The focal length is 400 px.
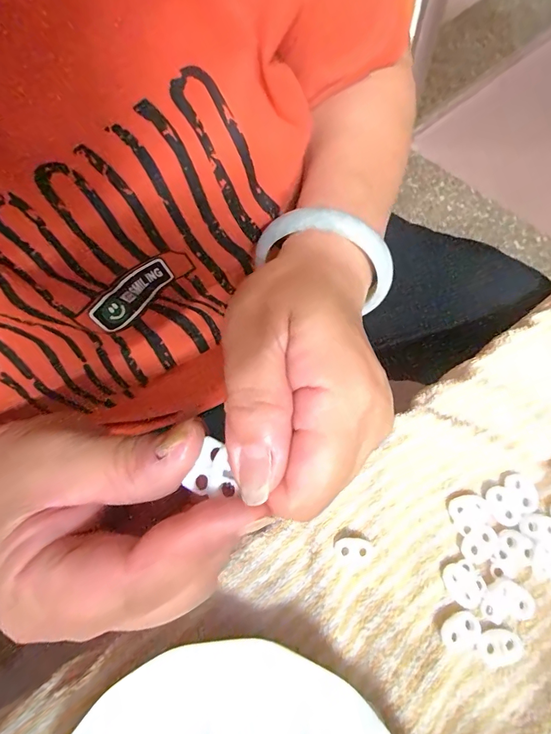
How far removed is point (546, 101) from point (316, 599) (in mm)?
1622

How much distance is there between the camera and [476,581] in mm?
222

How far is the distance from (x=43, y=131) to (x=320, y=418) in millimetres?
158

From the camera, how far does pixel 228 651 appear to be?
20.6cm

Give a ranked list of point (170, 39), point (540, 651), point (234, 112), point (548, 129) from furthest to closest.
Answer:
point (548, 129) > point (540, 651) > point (234, 112) > point (170, 39)

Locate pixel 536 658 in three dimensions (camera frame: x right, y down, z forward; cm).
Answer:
(13.6, 15.2, 20.8)

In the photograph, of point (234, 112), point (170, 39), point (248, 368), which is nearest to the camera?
point (248, 368)

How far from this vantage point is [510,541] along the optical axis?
227 mm

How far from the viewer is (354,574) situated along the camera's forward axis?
228mm

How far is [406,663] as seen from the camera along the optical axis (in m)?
0.21

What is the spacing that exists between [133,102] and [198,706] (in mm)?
284

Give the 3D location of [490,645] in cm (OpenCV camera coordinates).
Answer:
(11.3, 14.6, 21.0)

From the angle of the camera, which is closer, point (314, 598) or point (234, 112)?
point (234, 112)

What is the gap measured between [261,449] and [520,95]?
1614 millimetres

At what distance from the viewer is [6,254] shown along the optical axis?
0.17 metres

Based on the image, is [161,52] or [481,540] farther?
[481,540]

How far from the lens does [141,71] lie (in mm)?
164

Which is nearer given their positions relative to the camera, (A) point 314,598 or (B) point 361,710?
(B) point 361,710

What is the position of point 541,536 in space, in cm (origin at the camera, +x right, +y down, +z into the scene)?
(15.1, 9.6, 22.7)

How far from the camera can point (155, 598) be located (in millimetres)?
116

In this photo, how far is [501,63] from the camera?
3.804ft

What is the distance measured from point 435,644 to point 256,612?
0.315 feet

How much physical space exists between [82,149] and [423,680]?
0.976 ft
